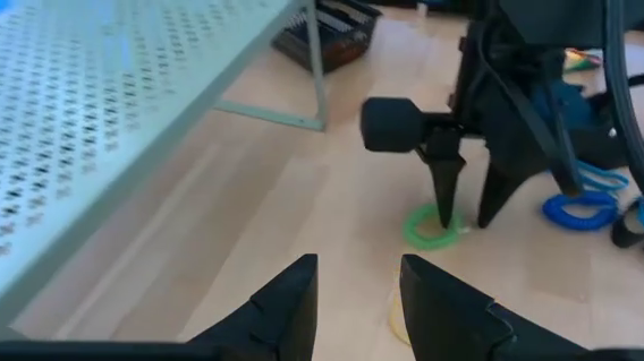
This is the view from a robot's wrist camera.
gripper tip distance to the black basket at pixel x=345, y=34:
42 centimeters
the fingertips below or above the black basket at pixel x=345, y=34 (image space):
below
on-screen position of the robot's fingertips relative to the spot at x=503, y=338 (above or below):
above
